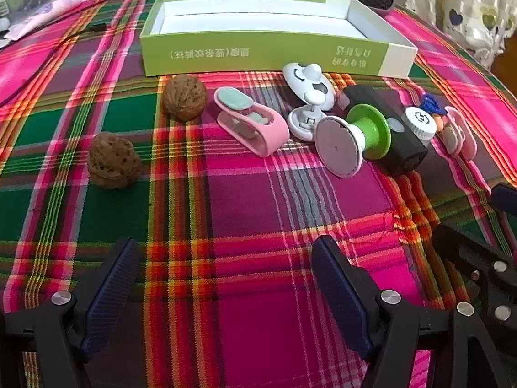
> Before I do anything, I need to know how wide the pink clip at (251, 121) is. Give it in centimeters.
about 2.5 centimeters
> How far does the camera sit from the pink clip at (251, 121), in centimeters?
about 14.5 centimeters
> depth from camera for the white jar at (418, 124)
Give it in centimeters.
about 15.3 centimeters
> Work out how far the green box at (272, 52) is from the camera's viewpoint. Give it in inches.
about 7.8 inches
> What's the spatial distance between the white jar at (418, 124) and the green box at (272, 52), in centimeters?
about 11.8 centimeters
